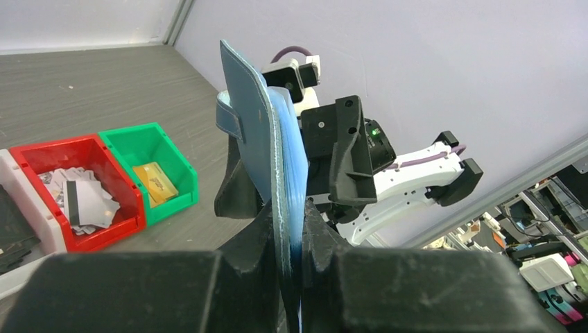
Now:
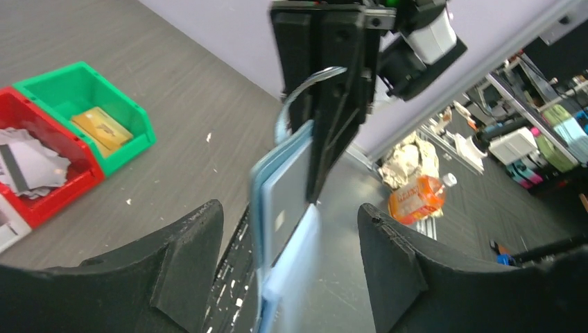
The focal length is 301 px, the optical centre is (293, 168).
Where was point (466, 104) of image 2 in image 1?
[498, 217]
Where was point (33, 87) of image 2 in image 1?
[112, 137]
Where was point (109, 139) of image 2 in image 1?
[158, 192]
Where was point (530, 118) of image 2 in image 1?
[567, 242]
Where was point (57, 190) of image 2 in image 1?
[102, 231]
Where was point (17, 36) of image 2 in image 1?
[110, 96]
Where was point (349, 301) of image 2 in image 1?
out of view
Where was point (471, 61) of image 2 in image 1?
[505, 177]
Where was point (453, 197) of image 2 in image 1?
hidden
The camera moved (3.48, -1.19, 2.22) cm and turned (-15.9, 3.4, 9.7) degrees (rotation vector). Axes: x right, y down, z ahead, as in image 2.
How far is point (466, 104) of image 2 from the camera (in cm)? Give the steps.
In image 1: (498, 217)
Lens distortion: small
Without the rotation = (498, 217) rotated by (15.9, -3.4, -9.7) degrees = (473, 100)
Parallax in x = 473 - 466 = 7 px, too small to triangulate
Depth by eye ≈ 90.3 cm
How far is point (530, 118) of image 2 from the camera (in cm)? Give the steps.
In image 1: (567, 242)
Lens distortion: small
Without the rotation = (567, 242) rotated by (15.9, -3.4, -9.7) degrees = (535, 113)
Parallax in x = 535 - 530 = 5 px, too small to triangulate
Depth by eye ≈ 84.3 cm
